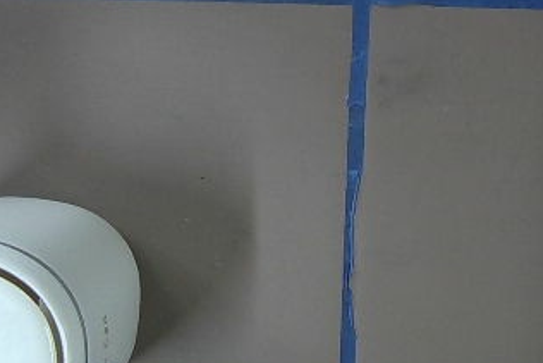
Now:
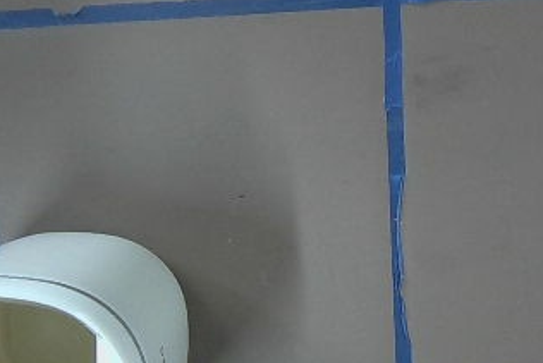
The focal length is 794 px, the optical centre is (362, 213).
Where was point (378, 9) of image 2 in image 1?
[349, 8]
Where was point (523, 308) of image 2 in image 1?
[467, 310]
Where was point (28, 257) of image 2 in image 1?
out of view
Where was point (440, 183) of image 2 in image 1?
[396, 181]
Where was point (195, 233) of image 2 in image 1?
[154, 209]
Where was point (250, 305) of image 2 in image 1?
[202, 284]
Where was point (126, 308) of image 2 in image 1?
[72, 275]
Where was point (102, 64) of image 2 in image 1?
[77, 38]
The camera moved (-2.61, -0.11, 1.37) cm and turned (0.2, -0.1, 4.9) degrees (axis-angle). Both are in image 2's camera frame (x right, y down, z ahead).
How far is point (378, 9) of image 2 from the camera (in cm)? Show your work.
In image 1: (349, 8)
Lens distortion: small
Corrected for the turn = (349, 8) rotated by (-0.2, 0.1, -4.9) degrees = (333, 13)
Disparity in x = 333 - 378 = -45 px
Pixels from centre = 333 - 362 = -29 px
Depth = (focal length × move right - pixels from centre × move ahead) / disparity = (794 × (-2.61) - (-29) × 1.37) / (-45) = (-2072.34 - (-39.73)) / (-45) = -2032.61 / (-45) = 45.2 cm
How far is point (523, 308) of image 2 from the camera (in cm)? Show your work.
In image 1: (467, 310)
Lens distortion: small
Corrected for the turn = (467, 310) rotated by (-0.2, 0.1, -4.9) degrees = (476, 303)
Disparity in x = 476 - 523 = -47 px
Pixels from centre = 476 - 362 = 114 px
Depth = (focal length × move right - pixels from centre × move ahead) / disparity = (794 × (-2.61) - 114 × 1.37) / (-47) = (-2072.34 - 156.18) / (-47) = -2228.52 / (-47) = 47.4 cm
